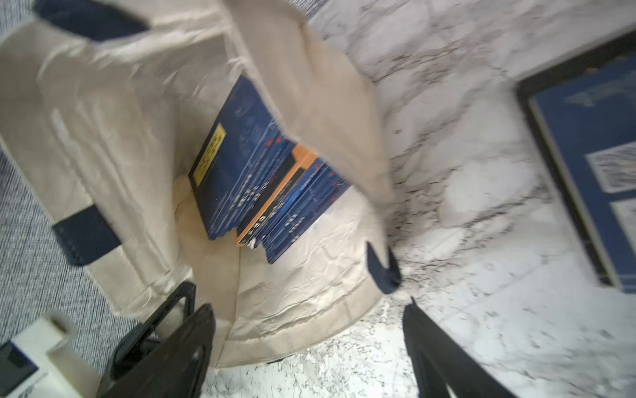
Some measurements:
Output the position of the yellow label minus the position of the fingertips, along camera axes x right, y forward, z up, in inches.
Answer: -5.1, 8.8, 5.2
